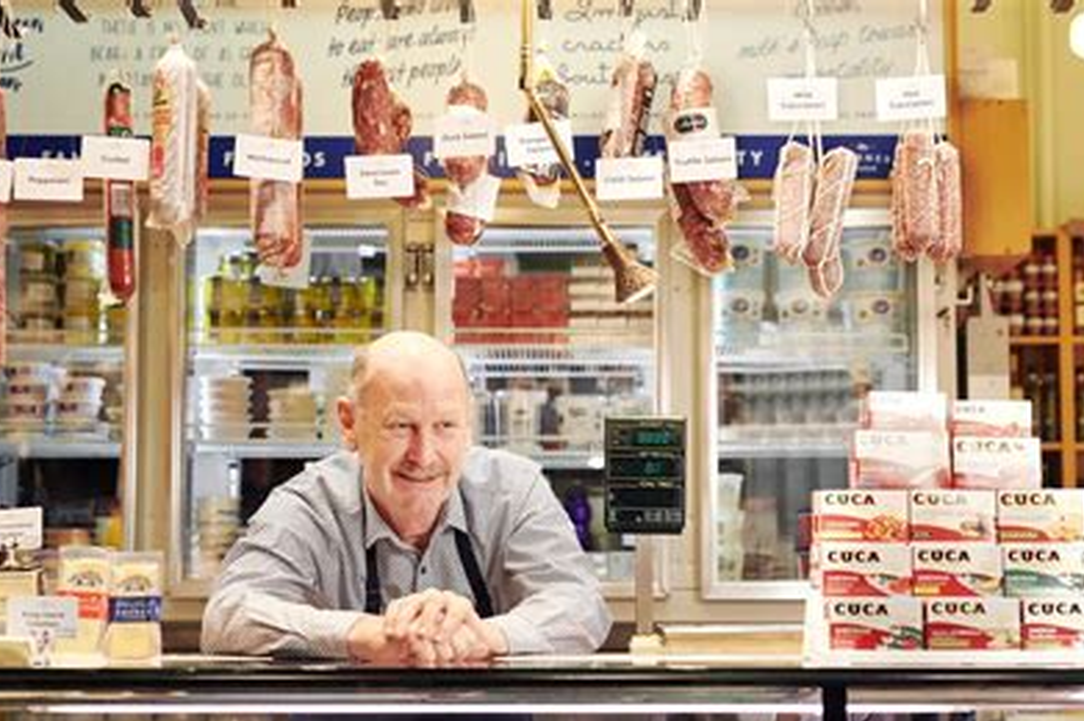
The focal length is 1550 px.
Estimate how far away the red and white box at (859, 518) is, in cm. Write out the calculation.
Edge pixels: (810, 515), (908, 515)
Actual span: about 17.2 cm
Span in pixels = 908 - 810 = 98 px
Depth = focal length * actual span / span in pixels = 1550 * 17.2 / 98 = 272.0 cm
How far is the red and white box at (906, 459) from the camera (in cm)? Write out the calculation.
Edge pixels: (849, 459), (951, 461)
Actual span: about 18.2 cm
Span in pixels = sqrt((951 - 849)^2 + (461 - 459)^2) = 102 px
Depth = focal length * actual span / span in pixels = 1550 * 18.2 / 102 = 276.6 cm
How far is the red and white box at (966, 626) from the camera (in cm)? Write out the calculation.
Edge pixels: (923, 623), (1021, 623)
Actual span: about 16.7 cm
Span in pixels = 1021 - 923 = 98 px
Depth = focal length * actual span / span in pixels = 1550 * 16.7 / 98 = 264.1 cm
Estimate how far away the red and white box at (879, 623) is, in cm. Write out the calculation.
Edge pixels: (826, 624), (923, 623)
Actual span: about 16.7 cm
Span in pixels = sqrt((923 - 826)^2 + (624 - 623)^2) = 97 px
Depth = focal length * actual span / span in pixels = 1550 * 16.7 / 97 = 266.9 cm
